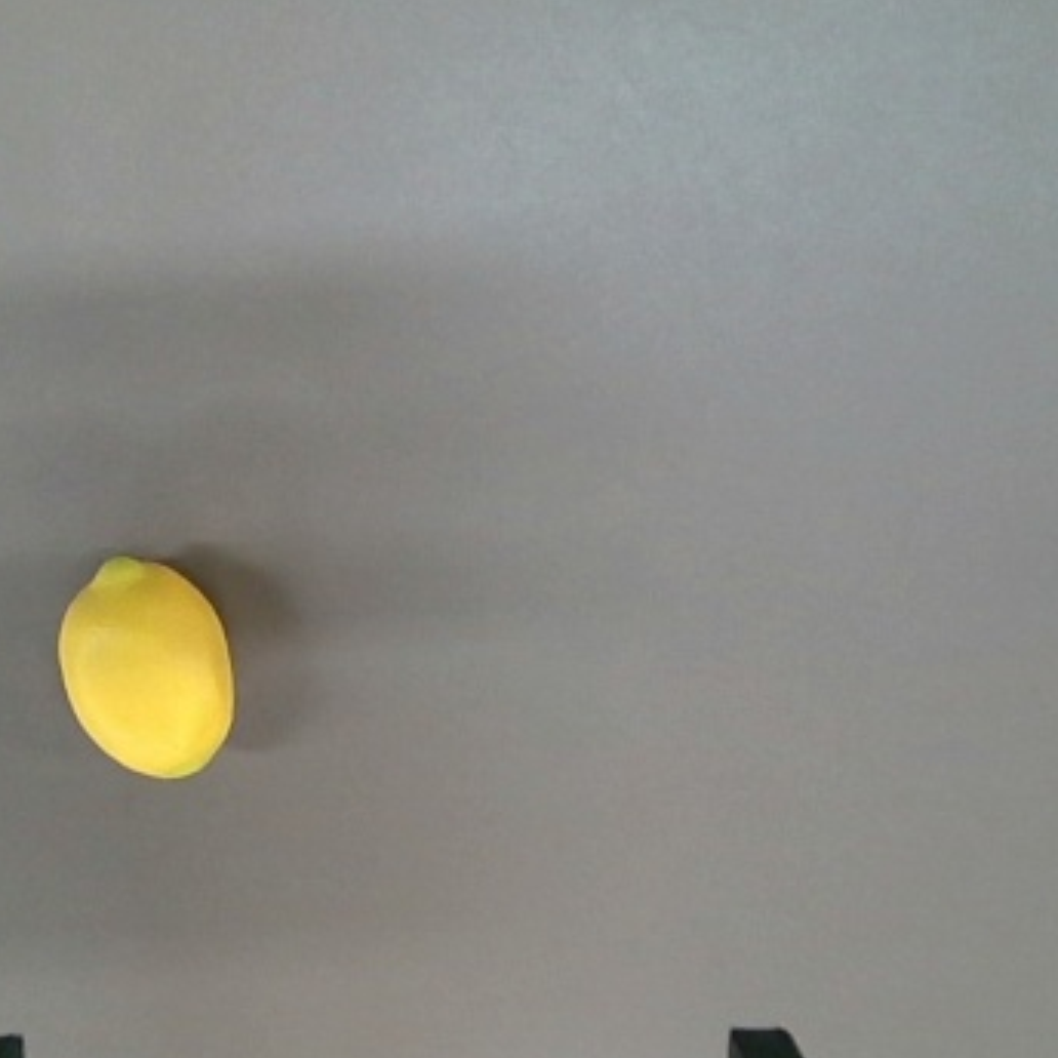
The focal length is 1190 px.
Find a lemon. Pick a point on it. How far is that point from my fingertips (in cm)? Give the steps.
Where the fingertips would meet: at (378, 1053), depth ≈ 16.4 cm
Lemon: at (146, 653), depth ≈ 45.0 cm
Forward = object depth - fingertip depth = 45.0 - 16.4 = 28.6 cm
Right of the fingertips ≈ -10.7 cm
Down from the fingertips ≈ -4.7 cm
Distance = √(forward² + right² + down²) = √(28.6² + (-10.7)² + (-4.7)²) = 30.9 cm
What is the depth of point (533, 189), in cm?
44.3
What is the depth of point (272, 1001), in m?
0.563
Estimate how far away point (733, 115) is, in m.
0.434
